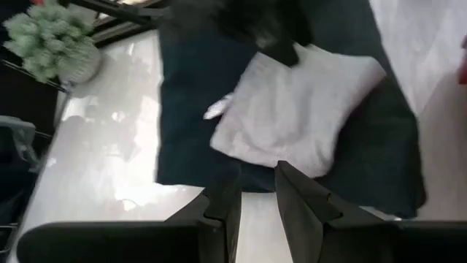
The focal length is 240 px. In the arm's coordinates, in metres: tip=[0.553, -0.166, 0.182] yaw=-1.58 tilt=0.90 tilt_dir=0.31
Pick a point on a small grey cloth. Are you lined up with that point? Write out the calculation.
Small grey cloth: pixel (294, 103)
Spot straight below the gripper: (303, 218)
Gap right in the picture ≈ 0.014 m, ignoring height (the point only appears left of the landing spot because of the viewpoint)
Gap up in the picture ≈ 0.086 m
Picture right, in the arm's axes = (cos(yaw), sin(yaw)) = (cos(-1.58), sin(-1.58)) = (-0.009, -1.000)
Picture up, in the arm's axes = (-sin(yaw), cos(yaw)) = (1.000, -0.009)
Move = gap right · picture right + gap up · picture up = 0.014 · (-0.009, -1.000) + 0.086 · (1.000, -0.009) = (0.086, -0.015) m
Target = tip + move = (0.553, -0.166) + (0.086, -0.015) = (0.639, -0.181) m
Length of the move = √(0.086² + (-0.015)²) = 0.087 m
Lined up (within 0.02 m)? 0.087 ≥ 0.02, so no
